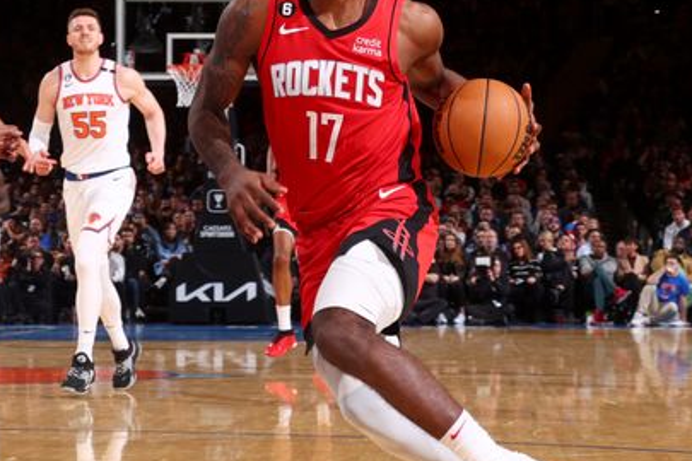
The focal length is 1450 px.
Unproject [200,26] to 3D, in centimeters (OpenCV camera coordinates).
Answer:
(-175, -245, 1735)

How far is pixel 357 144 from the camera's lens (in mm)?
4643

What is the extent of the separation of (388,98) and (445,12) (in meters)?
26.9

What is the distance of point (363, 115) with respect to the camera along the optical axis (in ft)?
15.2

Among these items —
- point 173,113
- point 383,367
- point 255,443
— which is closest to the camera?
point 383,367

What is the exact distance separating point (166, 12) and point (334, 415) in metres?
10.4

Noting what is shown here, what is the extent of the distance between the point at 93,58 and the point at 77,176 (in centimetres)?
79

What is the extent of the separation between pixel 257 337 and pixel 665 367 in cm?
512

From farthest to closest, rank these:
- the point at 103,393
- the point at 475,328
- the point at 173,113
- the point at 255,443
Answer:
the point at 173,113 → the point at 475,328 → the point at 103,393 → the point at 255,443

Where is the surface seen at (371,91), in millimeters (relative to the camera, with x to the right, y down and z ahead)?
(82, -446, 4641)

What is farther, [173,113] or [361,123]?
[173,113]

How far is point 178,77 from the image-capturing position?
55.5 ft

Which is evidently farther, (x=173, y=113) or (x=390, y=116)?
(x=173, y=113)

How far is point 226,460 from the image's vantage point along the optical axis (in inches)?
244

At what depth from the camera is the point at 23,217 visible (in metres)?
21.3

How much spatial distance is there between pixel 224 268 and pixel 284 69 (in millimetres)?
13196

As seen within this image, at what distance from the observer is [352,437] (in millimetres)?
6988

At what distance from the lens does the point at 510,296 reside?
18.6 metres

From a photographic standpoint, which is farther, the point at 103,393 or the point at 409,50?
the point at 103,393

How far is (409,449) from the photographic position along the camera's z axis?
14.3ft

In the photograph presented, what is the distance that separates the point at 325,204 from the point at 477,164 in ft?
1.74

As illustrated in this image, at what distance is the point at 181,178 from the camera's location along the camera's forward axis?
24677 millimetres

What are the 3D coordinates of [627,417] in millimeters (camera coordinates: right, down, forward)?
(1513, 1003, 7886)
